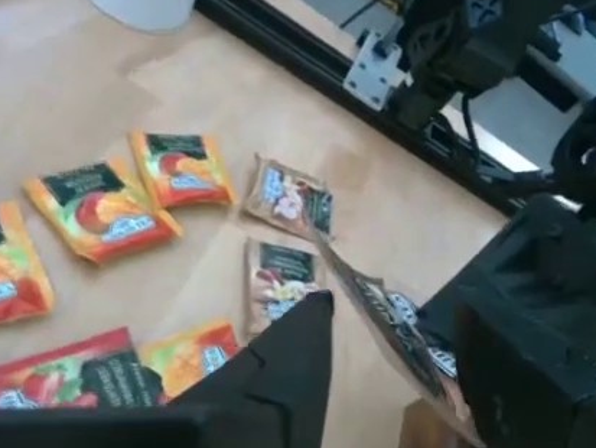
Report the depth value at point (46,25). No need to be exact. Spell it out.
fifteen inches
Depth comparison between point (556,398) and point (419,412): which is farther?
point (419,412)
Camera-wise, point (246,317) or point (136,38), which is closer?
point (246,317)
